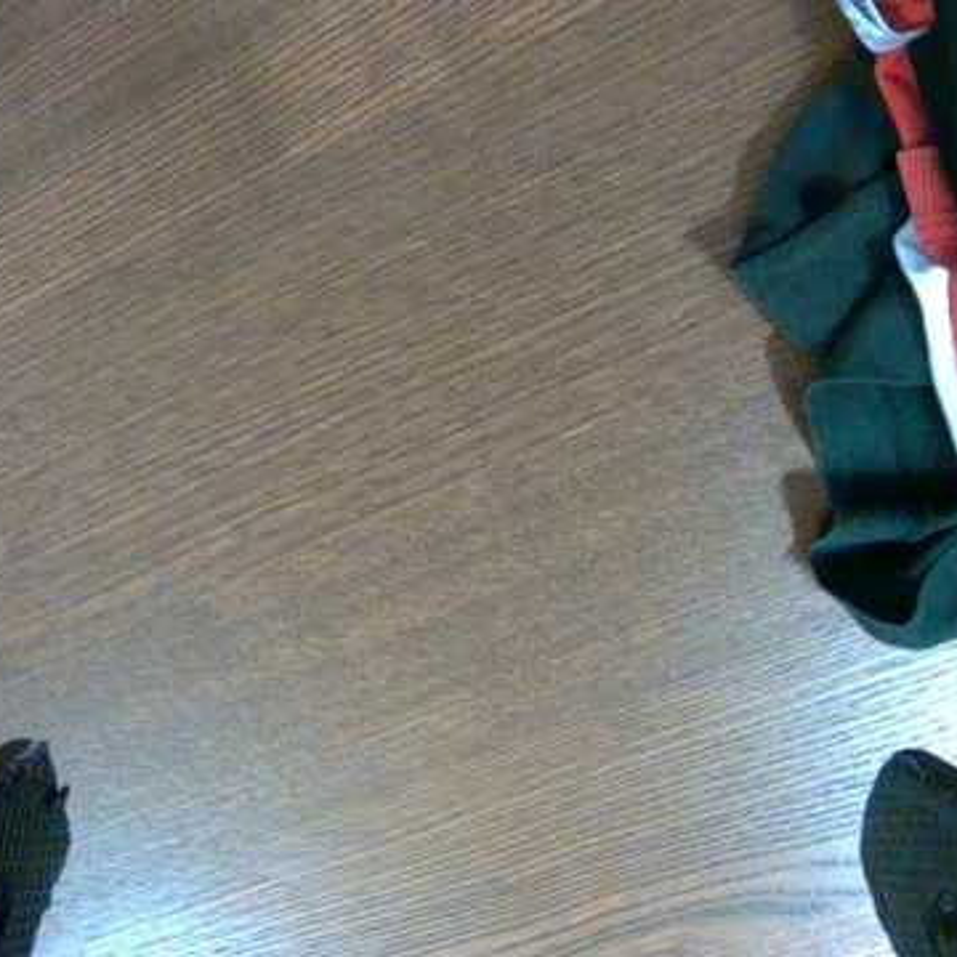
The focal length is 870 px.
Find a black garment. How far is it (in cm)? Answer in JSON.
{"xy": [910, 562], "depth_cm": 23.9}
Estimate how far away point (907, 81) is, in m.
0.217
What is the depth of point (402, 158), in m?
0.251
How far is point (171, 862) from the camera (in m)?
0.296
